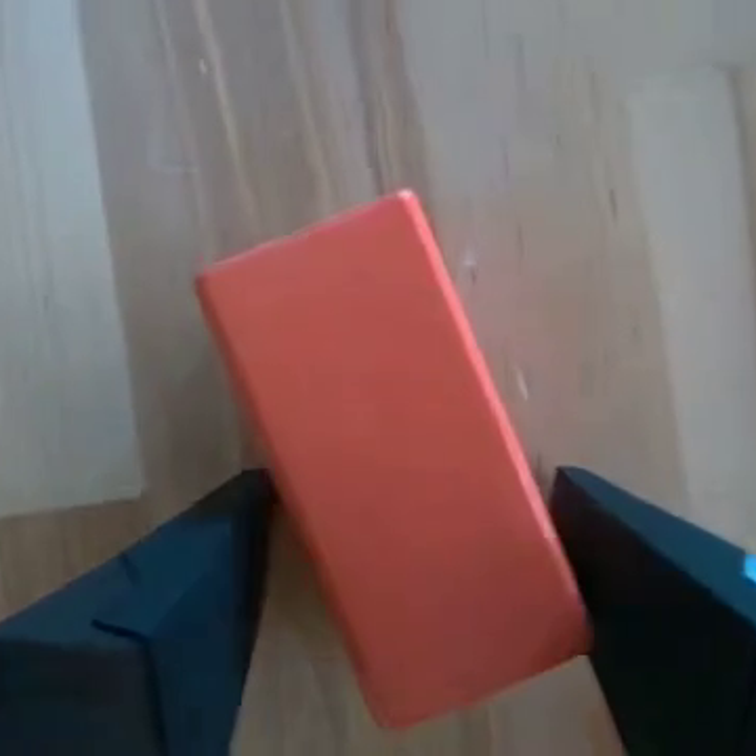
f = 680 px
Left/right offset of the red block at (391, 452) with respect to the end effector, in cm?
left: 0.6 cm
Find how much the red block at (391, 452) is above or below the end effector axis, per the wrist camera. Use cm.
up: 1.9 cm
